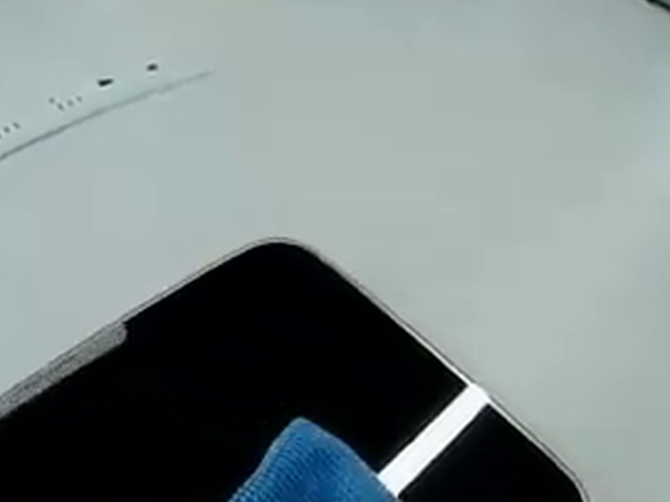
Is it the point at [611, 283] or the point at [18, 100] that's closer to the camera? Answer in JSON.
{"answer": "point at [611, 283]"}
Find the distance between the point at [589, 137] and the camera. Give it in inches. Answer in JSON.
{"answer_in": 14.1}
the depth at the point at [577, 154]? Give it in inches. Answer in JSON.
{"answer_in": 13.1}
How far into the scene is the point at [582, 251], counting from the camera? Give it in inches. Answer in JSON.
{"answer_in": 9.9}
I want the depth gap: how far behind the point at [112, 147] is the point at [43, 90]? Give it in inches. Answer in JSON.
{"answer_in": 1.8}
